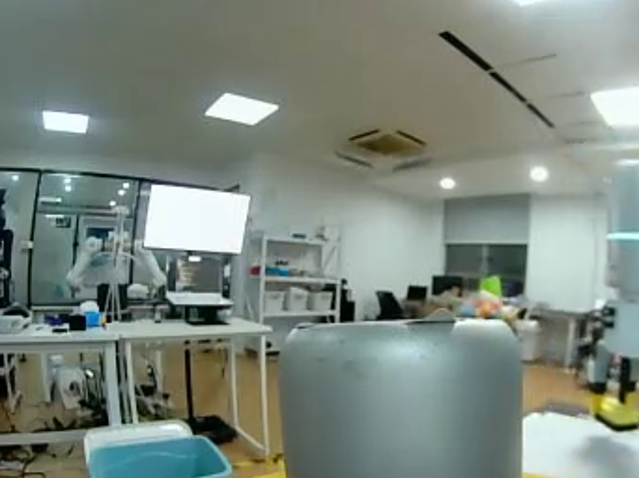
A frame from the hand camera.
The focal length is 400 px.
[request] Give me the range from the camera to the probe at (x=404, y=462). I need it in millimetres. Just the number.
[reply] 59
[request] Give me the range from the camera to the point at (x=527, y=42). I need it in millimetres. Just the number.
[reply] 2118
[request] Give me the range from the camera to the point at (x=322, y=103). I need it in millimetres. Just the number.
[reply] 3623
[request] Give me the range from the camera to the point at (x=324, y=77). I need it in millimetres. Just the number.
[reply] 3107
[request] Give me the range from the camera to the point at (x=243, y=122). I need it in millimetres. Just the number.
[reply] 4074
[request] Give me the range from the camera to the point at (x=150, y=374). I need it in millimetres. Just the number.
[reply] 2910
